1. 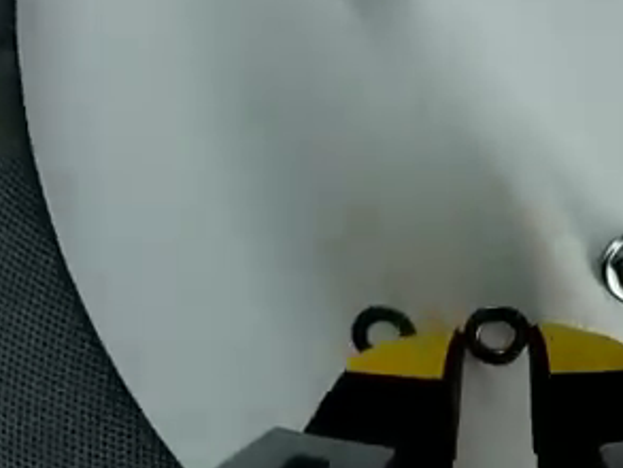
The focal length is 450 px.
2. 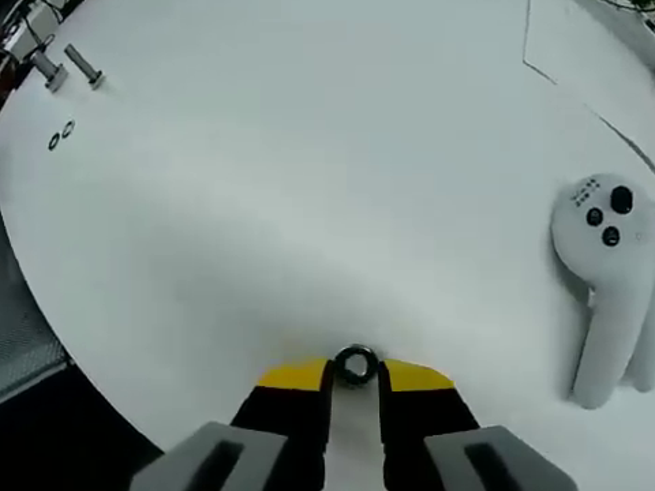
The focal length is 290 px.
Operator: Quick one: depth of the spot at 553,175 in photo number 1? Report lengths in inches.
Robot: 4.4 inches
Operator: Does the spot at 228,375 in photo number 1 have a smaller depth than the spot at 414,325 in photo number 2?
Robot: nope
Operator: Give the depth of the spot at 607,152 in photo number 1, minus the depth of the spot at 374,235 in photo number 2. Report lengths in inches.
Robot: -1.2 inches
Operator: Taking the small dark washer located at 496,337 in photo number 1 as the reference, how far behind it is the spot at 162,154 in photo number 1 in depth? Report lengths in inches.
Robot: 1.4 inches
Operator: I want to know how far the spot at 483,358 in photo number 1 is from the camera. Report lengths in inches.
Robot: 5.0 inches
